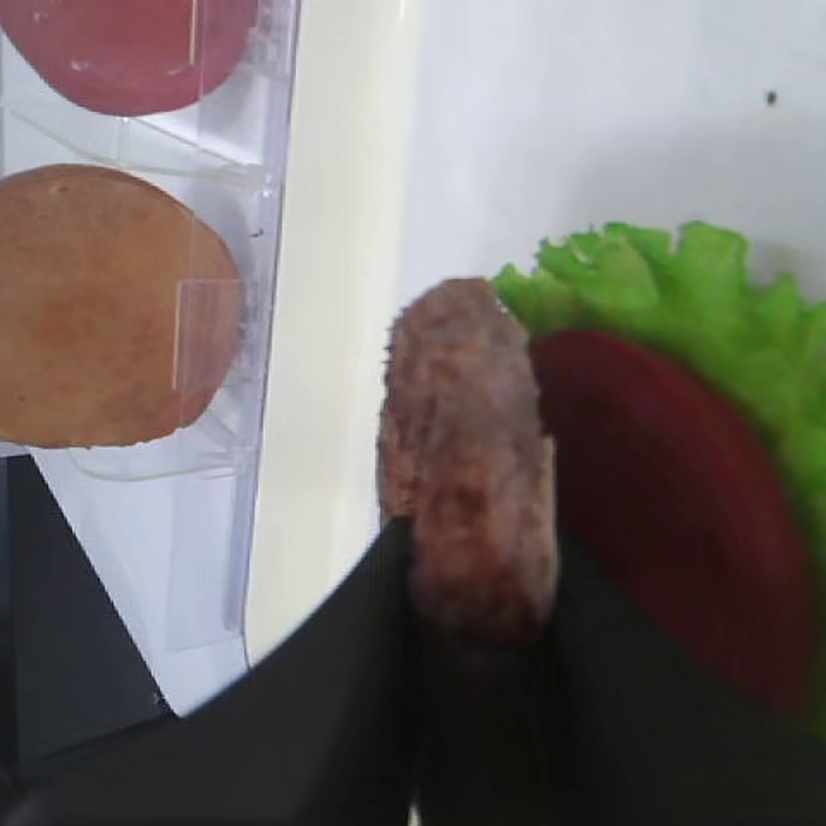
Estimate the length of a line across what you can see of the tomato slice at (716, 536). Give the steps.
Actual size ≈ 6.3 cm
Edge pixels: (535, 346), (815, 641)
Size in pixels = √((815 − 535)² + (641 − 346)²) = 407 px
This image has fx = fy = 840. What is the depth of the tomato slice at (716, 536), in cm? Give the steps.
Depth = focal length × actual size ÷ size in pixels = 840 × 6.3 ÷ 407 = 13.0 cm
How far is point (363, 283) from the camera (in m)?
0.23
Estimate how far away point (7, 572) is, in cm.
80.5
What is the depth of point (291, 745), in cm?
6.3
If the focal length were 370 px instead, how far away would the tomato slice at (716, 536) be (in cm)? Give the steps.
Depth = focal length × actual size ÷ size in pixels = 370 × 6.3 ÷ 407 = 5.7 cm
